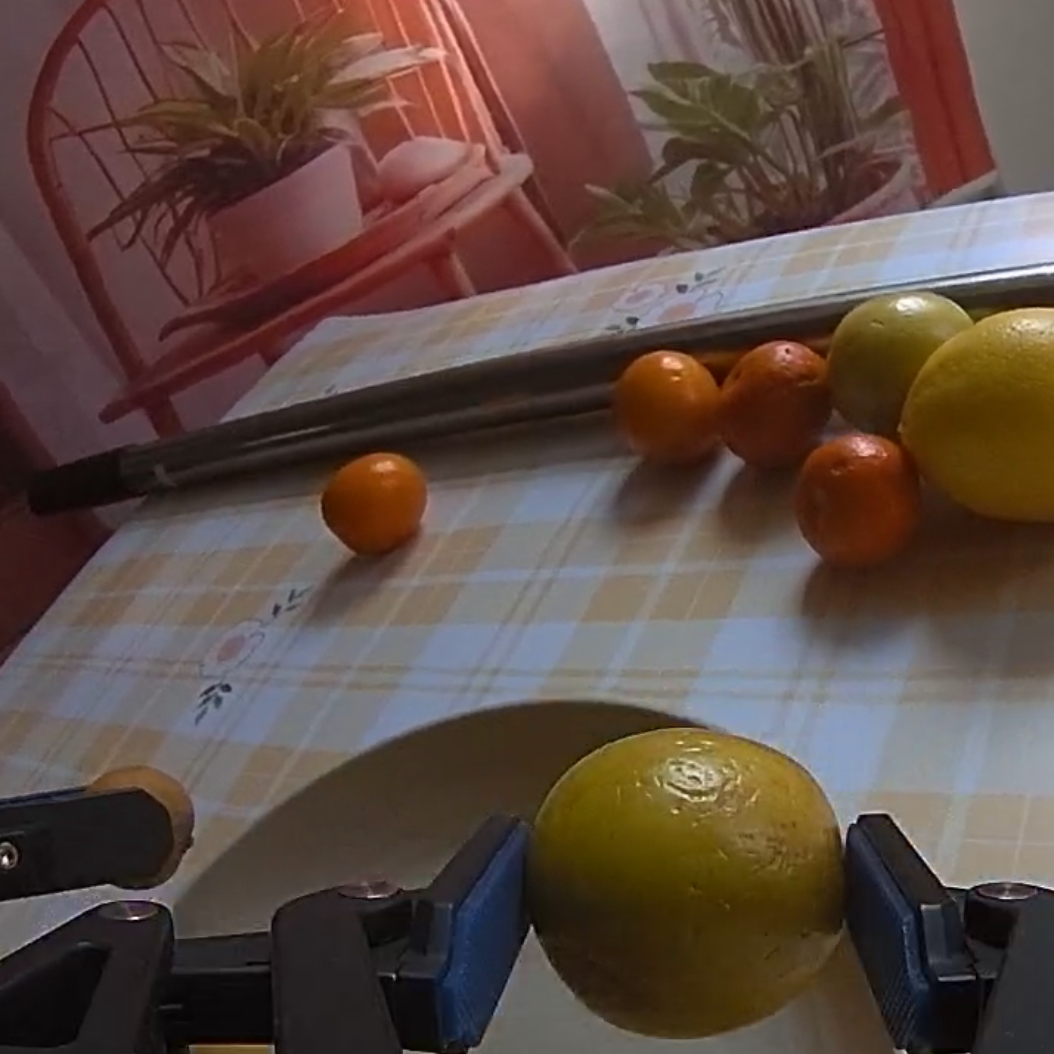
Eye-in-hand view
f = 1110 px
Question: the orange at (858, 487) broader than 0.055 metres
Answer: no

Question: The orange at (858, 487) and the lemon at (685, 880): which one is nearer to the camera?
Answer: lemon

